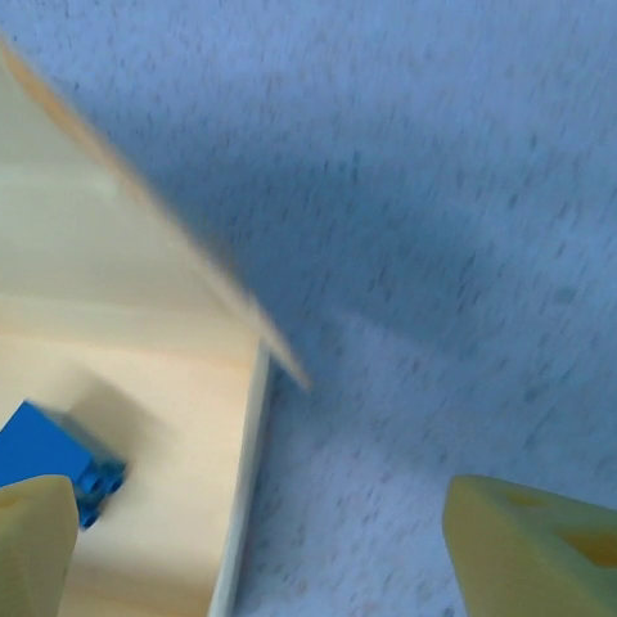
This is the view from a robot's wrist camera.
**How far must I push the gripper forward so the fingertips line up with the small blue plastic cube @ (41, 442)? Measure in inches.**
About 3.1 in, forward only.

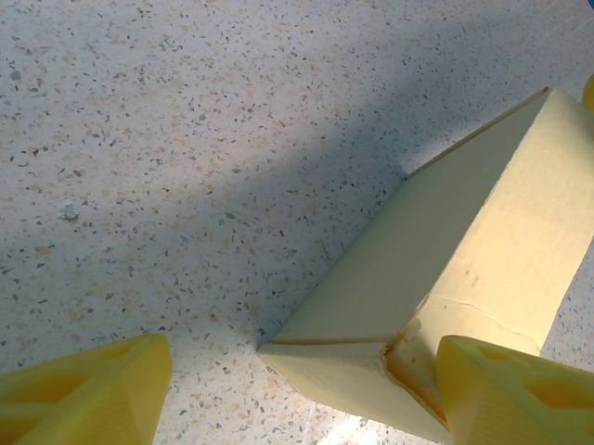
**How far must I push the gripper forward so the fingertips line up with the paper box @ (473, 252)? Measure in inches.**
About 1.0 in, forward only.

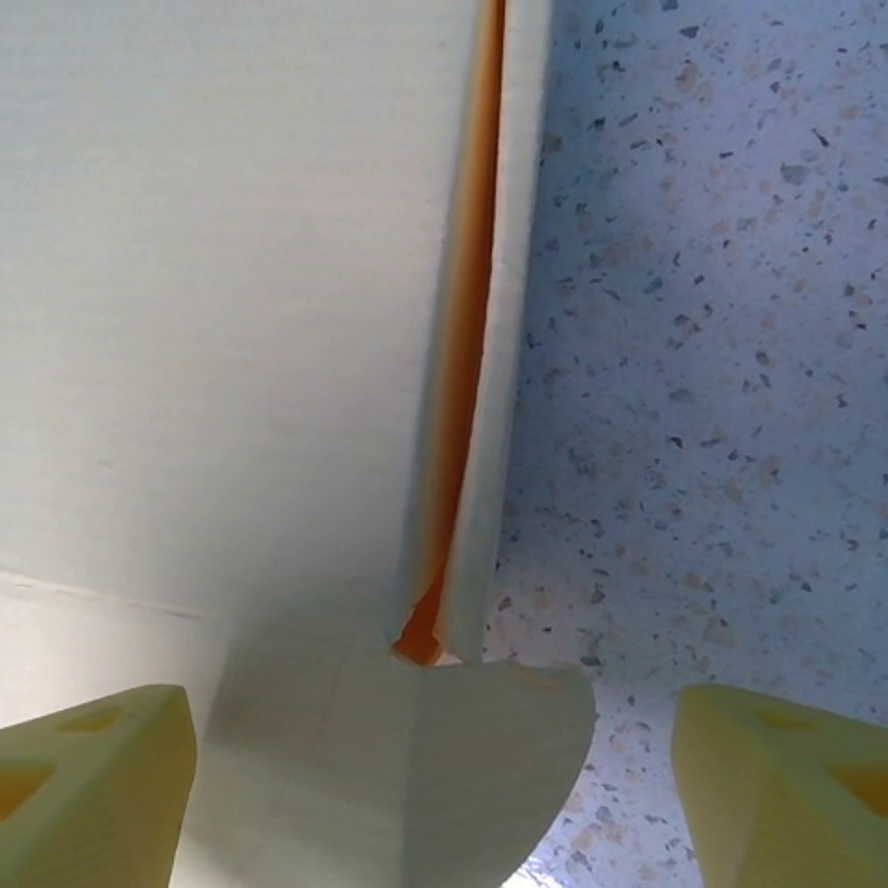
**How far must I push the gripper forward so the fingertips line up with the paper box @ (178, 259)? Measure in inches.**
About 1.4 in, forward only.

